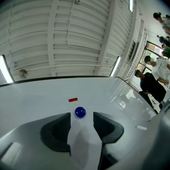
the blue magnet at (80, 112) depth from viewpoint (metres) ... 0.118
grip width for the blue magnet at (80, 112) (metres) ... 0.028
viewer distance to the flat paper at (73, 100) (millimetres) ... 152
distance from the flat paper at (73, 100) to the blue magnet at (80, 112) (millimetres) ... 47
